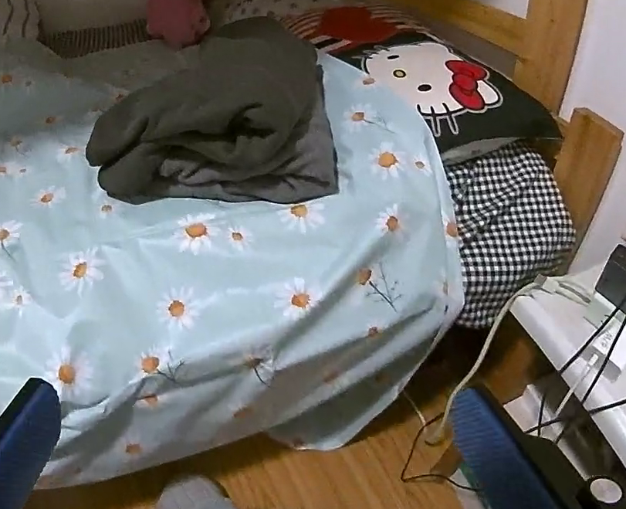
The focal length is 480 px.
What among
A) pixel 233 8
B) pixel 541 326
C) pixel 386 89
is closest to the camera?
pixel 541 326

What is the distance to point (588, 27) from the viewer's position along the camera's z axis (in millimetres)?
689

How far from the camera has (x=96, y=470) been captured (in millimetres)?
576

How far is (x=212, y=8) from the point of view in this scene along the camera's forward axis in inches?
48.14

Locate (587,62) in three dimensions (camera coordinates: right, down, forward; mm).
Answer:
(510, -348, 718)

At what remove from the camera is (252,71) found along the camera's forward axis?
603mm

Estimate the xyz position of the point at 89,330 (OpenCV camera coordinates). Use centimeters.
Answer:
(-26.0, 9.0, 51.0)

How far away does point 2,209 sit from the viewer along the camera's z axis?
61.2 cm

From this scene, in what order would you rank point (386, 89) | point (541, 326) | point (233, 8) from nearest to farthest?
point (541, 326) → point (386, 89) → point (233, 8)

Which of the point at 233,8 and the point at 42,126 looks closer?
the point at 42,126

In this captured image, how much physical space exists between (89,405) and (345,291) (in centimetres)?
34.7

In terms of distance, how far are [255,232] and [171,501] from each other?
0.50 metres

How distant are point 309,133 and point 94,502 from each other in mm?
774

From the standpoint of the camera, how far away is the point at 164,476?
83.0 cm

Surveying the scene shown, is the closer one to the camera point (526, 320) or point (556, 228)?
point (526, 320)

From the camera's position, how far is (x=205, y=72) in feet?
2.01

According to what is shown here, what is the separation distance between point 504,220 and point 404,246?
0.23 metres

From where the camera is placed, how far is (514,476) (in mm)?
94

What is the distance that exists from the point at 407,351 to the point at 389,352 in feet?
0.12

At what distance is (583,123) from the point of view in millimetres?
724

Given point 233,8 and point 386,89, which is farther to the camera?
point 233,8

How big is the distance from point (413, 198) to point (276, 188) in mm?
187

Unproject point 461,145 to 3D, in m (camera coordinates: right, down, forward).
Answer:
(0.236, -0.171, 0.716)
